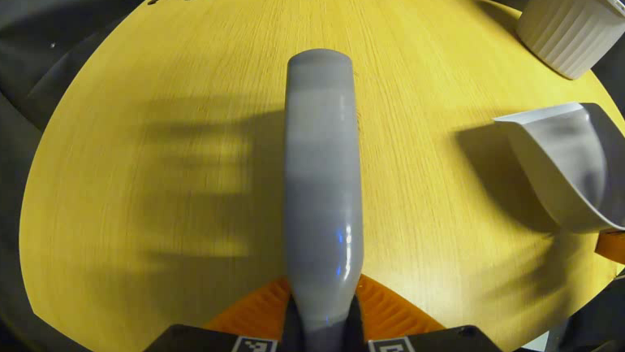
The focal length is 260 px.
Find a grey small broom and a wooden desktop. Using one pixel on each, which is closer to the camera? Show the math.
Grey small broom: at (321, 168), depth ≈ 11.0 cm
Wooden desktop: at (172, 184), depth ≈ 18.1 cm
Compare the depths: 11.0 < 18.1
Closer: grey small broom
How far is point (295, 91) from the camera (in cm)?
12.4
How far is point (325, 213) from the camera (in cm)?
10.4
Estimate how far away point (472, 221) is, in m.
0.181
